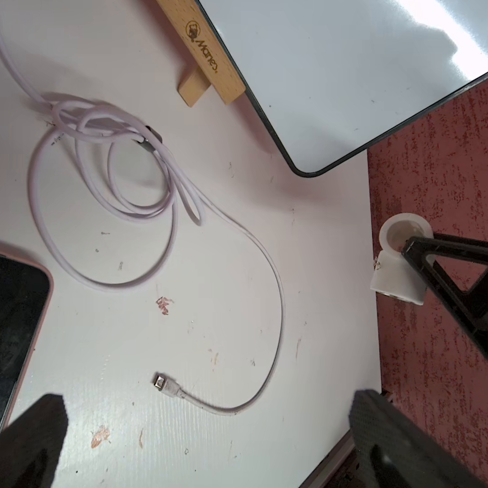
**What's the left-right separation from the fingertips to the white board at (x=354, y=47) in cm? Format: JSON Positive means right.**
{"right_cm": 11.7}

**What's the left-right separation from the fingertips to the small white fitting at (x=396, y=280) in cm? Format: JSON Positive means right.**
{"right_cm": 14.3}

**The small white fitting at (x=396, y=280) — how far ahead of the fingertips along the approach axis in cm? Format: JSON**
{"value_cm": 12.8}

